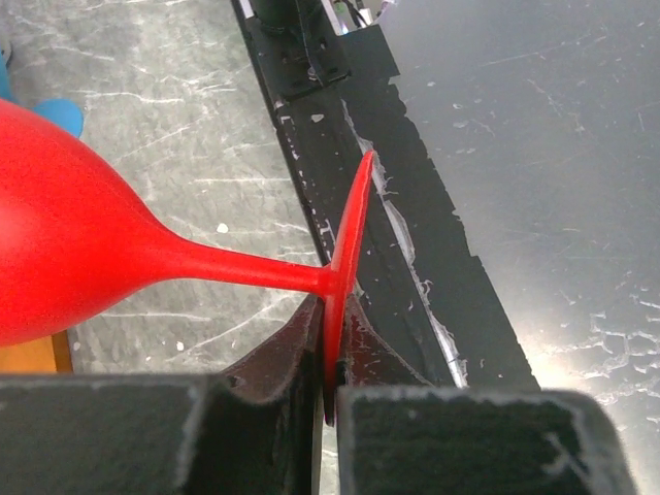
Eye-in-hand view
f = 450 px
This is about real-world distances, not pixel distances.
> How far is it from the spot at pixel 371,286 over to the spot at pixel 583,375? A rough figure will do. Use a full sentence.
The distance of the spot at pixel 371,286 from the spot at pixel 583,375 is about 170 mm.
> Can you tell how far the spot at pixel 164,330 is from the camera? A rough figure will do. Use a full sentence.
The distance between the lens and the spot at pixel 164,330 is 381 mm.
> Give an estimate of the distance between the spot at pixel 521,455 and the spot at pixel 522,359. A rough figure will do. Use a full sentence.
The segment joining the spot at pixel 521,455 and the spot at pixel 522,359 has a length of 326 mm.
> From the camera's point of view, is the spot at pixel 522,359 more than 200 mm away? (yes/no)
Yes
